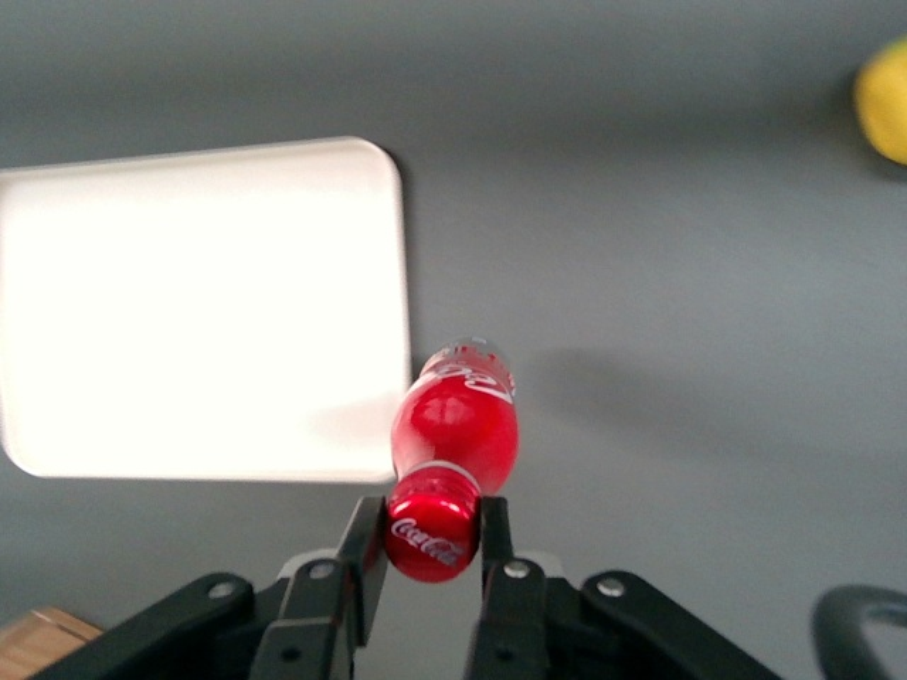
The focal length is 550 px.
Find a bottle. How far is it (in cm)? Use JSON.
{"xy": [455, 435], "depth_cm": 19.2}
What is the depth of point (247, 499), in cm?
46.2
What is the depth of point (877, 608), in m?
0.40
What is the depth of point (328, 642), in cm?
8.9
